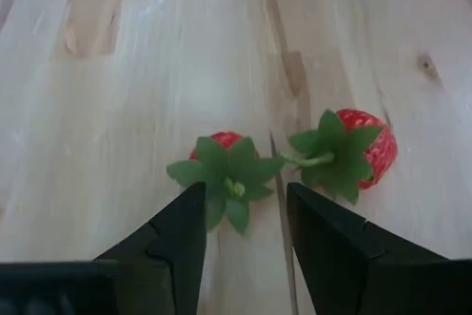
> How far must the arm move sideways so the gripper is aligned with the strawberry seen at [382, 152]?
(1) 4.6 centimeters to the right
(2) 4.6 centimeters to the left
(1)
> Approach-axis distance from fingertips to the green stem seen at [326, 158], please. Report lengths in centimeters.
1.0 centimeters
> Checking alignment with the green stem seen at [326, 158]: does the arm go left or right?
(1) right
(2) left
(1)
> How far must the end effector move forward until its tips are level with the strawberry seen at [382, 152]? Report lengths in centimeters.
0.7 centimeters
